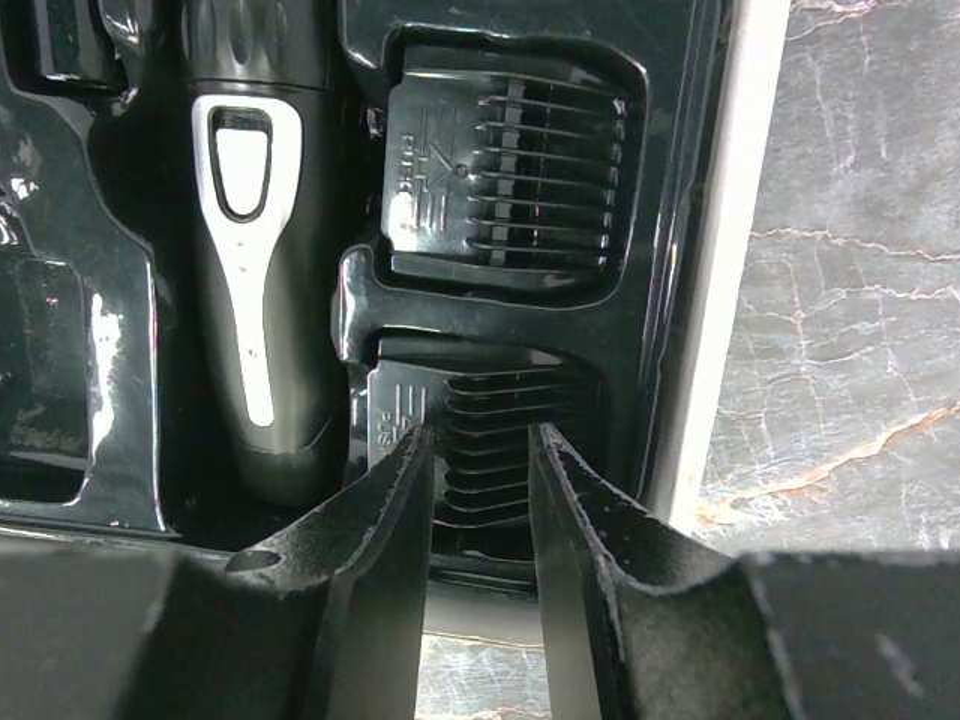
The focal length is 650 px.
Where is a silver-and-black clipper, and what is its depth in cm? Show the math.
Location: (252, 270)
Opposite edges: (203, 255), (343, 247)
Apparent size = √((343 − 203)² + (255 − 247)²) = 140 px
Real size ≈ 3.1 cm
Depth = focal length × real size / apparent size = 650 × 3.1 / 140 = 14.4 cm
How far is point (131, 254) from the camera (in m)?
0.143
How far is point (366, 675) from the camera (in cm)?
6.6
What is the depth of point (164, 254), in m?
0.145
